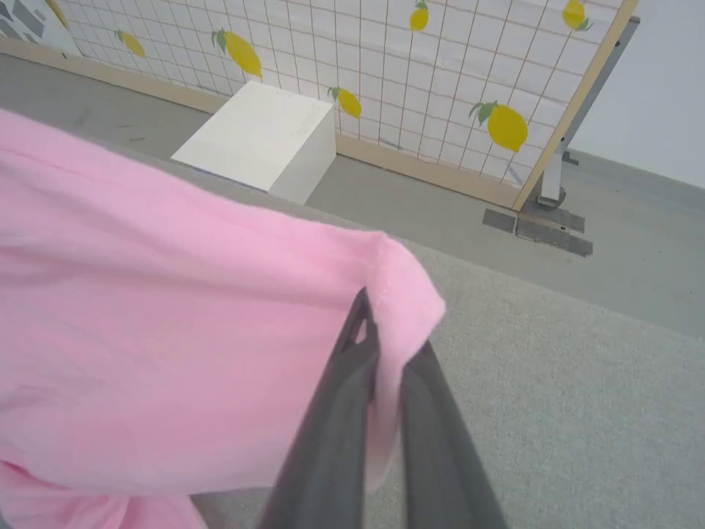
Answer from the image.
**I'd like the distance from the camera to the spot at (184, 58). I need it in centimetres. Use a full sentence.**
The distance from the camera to the spot at (184, 58) is 89.0 cm.

**Work out how far the spot at (404, 160) is from the camera's viewpoint. I need it in centimetres. Use a full sentence.**
The range from the camera to the spot at (404, 160) is 85.1 cm.

**Which is nearer in depth, the spot at (284, 38) or the spot at (495, 204)? Use a full sentence.**
The spot at (284, 38) and the spot at (495, 204) differ in depth, and the closer of them is the spot at (284, 38).

**For the log: distance between the spot at (394, 135) and the spot at (545, 147), in centimetres? Use a full sentence.**
The distance of the spot at (394, 135) from the spot at (545, 147) is about 31.1 cm.

**How far does the camera sit from the spot at (545, 147), in centimetres? Use a full sentence.**
The distance between the lens and the spot at (545, 147) is 67.4 cm.

**Is the spot at (150, 98) at a shallower depth than the spot at (394, 135)?**
No

